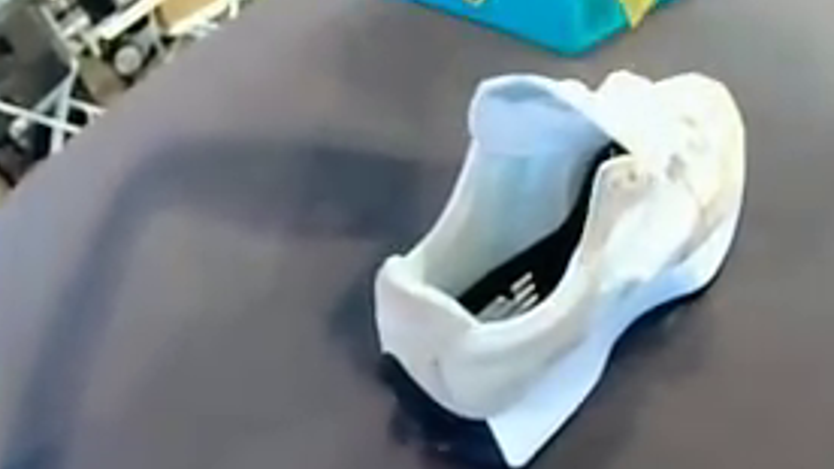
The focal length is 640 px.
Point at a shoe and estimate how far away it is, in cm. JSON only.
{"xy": [642, 201], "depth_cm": 29.9}
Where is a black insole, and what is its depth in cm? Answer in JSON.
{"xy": [530, 276], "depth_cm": 34.9}
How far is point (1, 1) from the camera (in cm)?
204.8
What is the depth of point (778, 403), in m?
0.310
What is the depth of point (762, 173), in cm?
40.0
